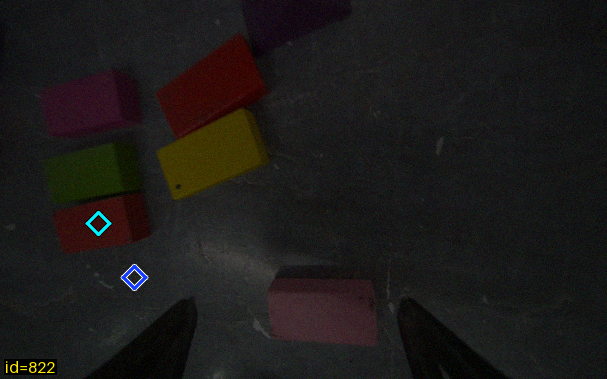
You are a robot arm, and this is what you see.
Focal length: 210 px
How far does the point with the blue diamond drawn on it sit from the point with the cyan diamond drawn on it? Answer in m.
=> 0.045 m
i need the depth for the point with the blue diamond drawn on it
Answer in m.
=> 0.157 m
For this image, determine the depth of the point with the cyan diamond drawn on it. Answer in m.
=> 0.138 m
